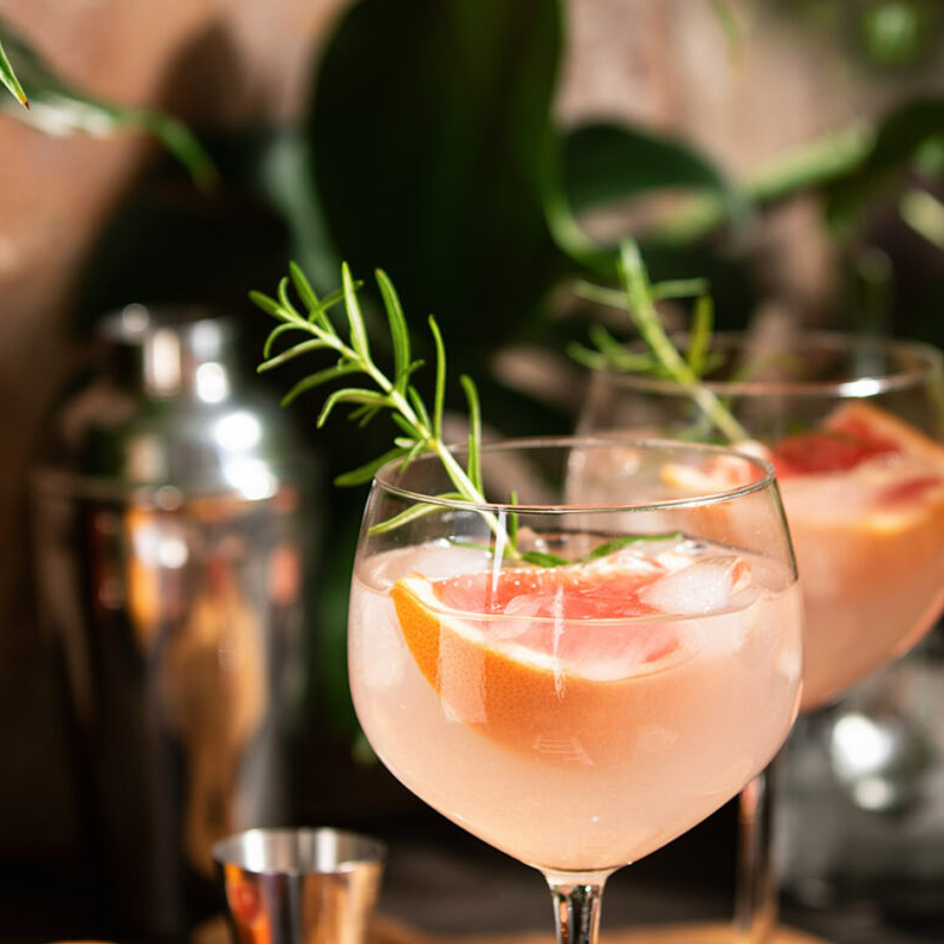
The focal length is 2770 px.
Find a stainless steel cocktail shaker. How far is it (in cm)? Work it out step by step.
Location: (175, 601)
Endpoints: (169, 317), (180, 932)
Size in pixels = sqrt((180 - 169)^2 + (932 - 317)^2) = 615 px
Real size ≈ 20.4 cm
Depth = focal length * real size / size in pixels = 2770 * 20.4 / 615 = 91.9 cm
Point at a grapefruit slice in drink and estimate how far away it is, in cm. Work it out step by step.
Location: (564, 647)
Endpoints: (416, 663), (734, 601)
Size in pixels = sqrt((734 - 416)^2 + (663 - 601)^2) = 324 px
Real size ≈ 7.7 cm
Depth = focal length * real size / size in pixels = 2770 * 7.7 / 324 = 65.8 cm
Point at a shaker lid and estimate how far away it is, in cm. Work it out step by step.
Location: (171, 415)
Endpoints: (64, 404), (296, 431)
Size in pixels = sqrt((296 - 64)^2 + (431 - 404)^2) = 234 px
Real size ≈ 7.7 cm
Depth = focal length * real size / size in pixels = 2770 * 7.7 / 234 = 91.1 cm
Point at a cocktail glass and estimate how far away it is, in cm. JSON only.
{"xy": [854, 603], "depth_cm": 79.0}
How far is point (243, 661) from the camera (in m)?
0.930
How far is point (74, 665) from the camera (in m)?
0.928
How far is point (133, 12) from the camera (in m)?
0.986
